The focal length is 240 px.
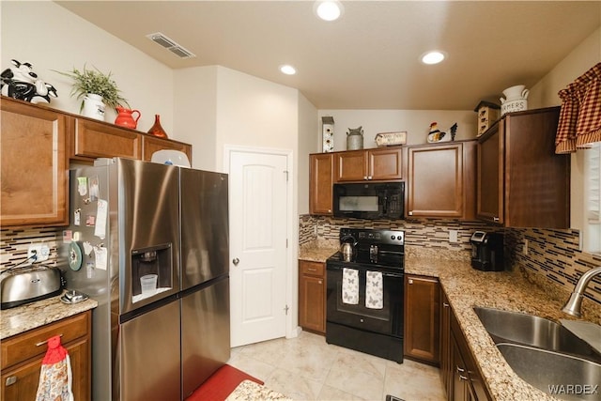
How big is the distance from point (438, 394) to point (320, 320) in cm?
115

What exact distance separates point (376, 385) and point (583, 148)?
2153 millimetres

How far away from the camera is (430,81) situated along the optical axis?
2232 mm

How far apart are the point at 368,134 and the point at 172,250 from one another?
2.57 metres

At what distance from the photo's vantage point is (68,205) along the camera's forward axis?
150 cm

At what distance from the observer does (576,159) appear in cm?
143

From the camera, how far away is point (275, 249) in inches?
101

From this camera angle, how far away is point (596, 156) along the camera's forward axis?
134cm

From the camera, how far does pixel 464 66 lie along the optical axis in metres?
1.94

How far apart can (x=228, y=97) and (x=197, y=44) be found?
0.48m

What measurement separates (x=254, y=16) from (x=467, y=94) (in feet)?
7.18

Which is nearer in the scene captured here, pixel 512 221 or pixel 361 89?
pixel 512 221

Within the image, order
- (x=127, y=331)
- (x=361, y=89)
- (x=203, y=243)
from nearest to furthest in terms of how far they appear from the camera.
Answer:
(x=127, y=331) → (x=203, y=243) → (x=361, y=89)

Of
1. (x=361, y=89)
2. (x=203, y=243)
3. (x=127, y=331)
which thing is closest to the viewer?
(x=127, y=331)

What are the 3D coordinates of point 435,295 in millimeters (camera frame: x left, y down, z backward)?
(-1186, 835, -2090)

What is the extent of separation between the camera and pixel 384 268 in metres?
2.27

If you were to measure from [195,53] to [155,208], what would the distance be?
1.44 meters

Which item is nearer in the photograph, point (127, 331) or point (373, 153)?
point (127, 331)

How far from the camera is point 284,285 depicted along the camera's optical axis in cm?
260

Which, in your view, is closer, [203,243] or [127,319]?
[127,319]

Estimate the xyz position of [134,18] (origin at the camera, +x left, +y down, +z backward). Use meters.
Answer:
(1.18, -1.30, -1.69)

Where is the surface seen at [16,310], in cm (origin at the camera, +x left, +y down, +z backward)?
(156, 60, -130)

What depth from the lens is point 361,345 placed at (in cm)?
235
